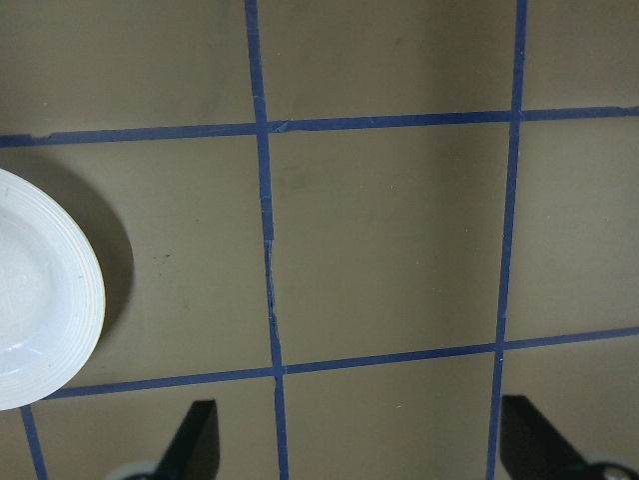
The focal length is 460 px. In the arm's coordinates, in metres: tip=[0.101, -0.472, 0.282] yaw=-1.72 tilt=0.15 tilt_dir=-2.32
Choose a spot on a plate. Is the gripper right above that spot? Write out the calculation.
Plate: pixel (52, 285)
Where the gripper would land: (296, 243)
Offset right in the picture ≈ -0.216 m
Offset up in the picture ≈ -0.024 m
Picture right, in the arm's axes = (cos(yaw), sin(yaw)) = (cos(-1.72), sin(-1.72)) = (-0.149, -0.989)
Picture up, in the arm's axes = (-sin(yaw), cos(yaw)) = (0.989, -0.149)
Move = offset right × picture right + offset up × picture up = -0.216 × (-0.149, -0.989) + (-0.024) × (0.989, -0.149) = (0.008, 0.217) m
New position = tip + move = (0.101, -0.472) + (0.008, 0.217) = (0.109, -0.255) m
Length of the move = √(0.008² + 0.217²) = 0.217 m
Lined up (within 0.02 m)? 0.217 ≥ 0.02, so no
